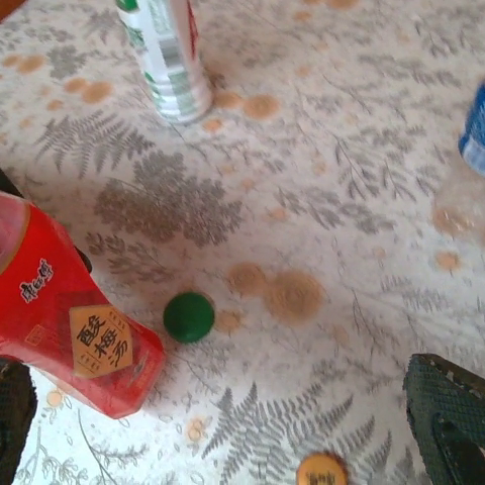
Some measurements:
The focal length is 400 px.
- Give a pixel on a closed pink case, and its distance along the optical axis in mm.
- I don't see the closed pink case anywhere in the frame.
- How wide is the green cap from the gripper's point of view?
- 41mm
